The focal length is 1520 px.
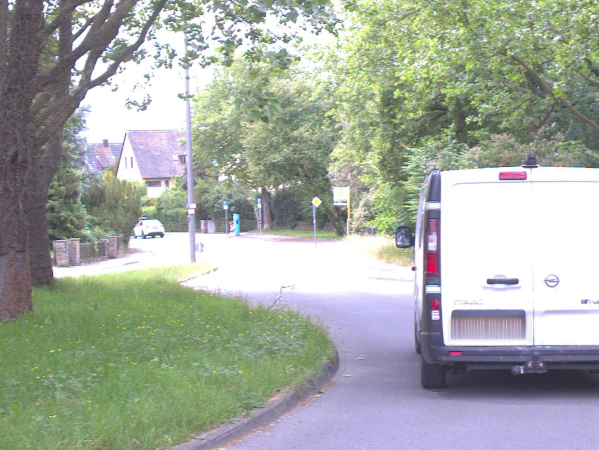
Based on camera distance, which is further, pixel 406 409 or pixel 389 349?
pixel 389 349

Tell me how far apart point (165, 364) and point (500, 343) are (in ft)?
8.95

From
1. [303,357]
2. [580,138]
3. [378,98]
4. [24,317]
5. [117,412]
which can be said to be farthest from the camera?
[378,98]

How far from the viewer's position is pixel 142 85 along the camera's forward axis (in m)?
32.8

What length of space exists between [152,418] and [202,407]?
2.33 ft

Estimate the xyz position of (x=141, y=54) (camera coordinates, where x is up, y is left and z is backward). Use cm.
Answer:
(337, 316, -3046)

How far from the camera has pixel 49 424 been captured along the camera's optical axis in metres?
9.29

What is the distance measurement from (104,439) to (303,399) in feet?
10.8

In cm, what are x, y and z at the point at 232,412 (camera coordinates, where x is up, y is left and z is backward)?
(-130, 47, -1063)

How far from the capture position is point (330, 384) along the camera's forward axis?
13413mm

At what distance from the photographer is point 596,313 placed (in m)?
12.2

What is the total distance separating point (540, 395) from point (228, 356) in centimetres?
270

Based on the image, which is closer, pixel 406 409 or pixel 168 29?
pixel 406 409

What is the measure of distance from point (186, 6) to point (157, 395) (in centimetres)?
2582

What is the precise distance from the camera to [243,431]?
1045cm

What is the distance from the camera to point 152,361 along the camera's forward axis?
1247 cm

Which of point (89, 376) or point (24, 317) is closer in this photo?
point (89, 376)

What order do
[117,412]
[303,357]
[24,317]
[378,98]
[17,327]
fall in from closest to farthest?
[117,412]
[303,357]
[17,327]
[24,317]
[378,98]

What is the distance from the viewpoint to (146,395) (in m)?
11.2

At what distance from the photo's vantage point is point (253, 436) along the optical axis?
1062 centimetres

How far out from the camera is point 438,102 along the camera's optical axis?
4793 cm

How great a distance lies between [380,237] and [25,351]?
53642mm

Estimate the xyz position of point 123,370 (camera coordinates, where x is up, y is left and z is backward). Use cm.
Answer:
(-117, 142, -1233)
